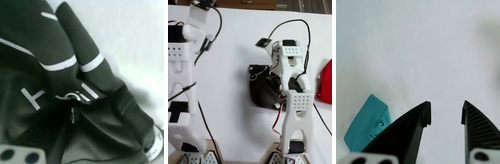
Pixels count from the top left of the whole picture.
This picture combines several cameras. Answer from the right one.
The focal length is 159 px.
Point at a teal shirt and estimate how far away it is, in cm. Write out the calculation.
Location: (366, 122)
Edge pixels: (350, 151), (384, 103)
Apparent size = sqrt((384 - 350)^2 + (151 - 103)^2) = 59 px
True size ≈ 11.9 cm
Depth = focal length * true size / apparent size = 159 * 11.9 / 59 = 32.1 cm
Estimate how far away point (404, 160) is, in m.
0.08
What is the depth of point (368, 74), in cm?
31.7
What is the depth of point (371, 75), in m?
0.32
